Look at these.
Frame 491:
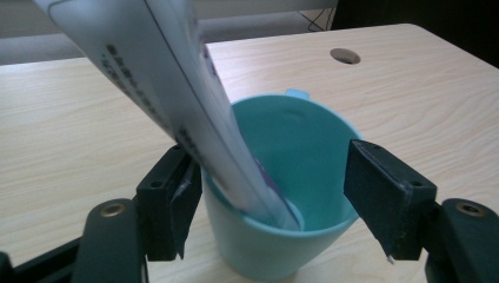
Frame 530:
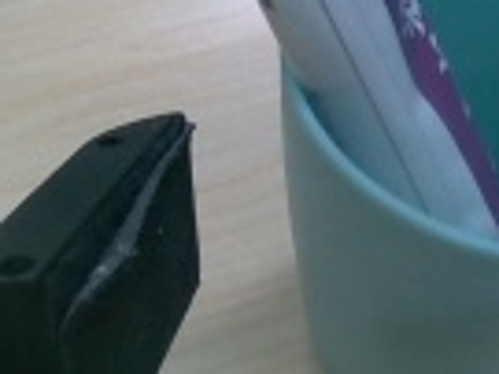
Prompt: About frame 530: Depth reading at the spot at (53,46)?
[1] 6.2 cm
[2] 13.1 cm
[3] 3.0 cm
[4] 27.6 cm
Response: 4

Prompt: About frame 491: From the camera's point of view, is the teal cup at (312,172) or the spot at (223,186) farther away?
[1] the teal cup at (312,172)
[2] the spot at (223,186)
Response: 1

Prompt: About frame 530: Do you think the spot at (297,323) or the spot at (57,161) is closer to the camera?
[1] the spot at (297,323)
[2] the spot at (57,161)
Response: 1

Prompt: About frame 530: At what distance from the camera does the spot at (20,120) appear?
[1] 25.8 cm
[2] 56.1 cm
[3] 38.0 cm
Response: 1

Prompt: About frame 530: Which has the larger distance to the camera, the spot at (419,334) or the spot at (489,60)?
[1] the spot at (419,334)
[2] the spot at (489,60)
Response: 2

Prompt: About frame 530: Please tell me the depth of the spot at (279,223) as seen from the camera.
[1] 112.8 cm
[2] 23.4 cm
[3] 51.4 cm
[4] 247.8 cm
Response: 2

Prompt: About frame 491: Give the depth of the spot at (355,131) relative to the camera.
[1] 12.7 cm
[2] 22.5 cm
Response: 1

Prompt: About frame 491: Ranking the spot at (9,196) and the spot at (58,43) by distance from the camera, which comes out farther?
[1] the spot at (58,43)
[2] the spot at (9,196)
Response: 1

